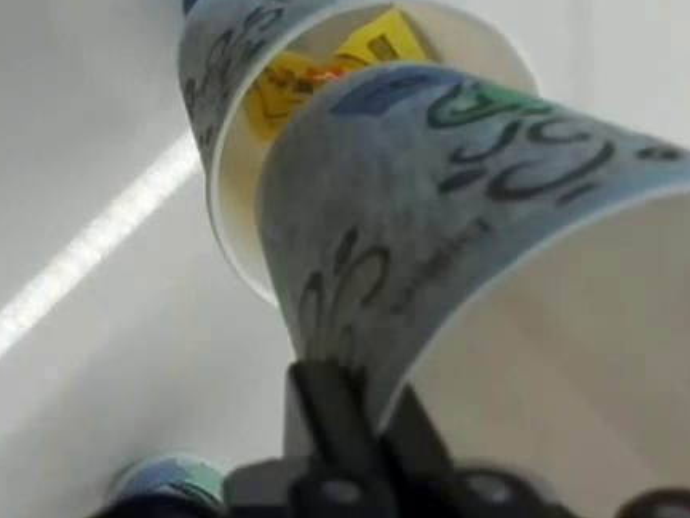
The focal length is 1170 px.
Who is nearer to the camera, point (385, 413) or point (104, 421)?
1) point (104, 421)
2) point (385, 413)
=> 2)
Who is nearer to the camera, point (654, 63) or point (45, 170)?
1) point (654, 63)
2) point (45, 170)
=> 2)
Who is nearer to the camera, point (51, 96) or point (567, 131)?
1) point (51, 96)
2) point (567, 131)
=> 2)
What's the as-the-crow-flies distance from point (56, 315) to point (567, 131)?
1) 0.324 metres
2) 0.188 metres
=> 1)
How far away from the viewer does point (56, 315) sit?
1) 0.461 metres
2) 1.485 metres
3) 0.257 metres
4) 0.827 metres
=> 1)
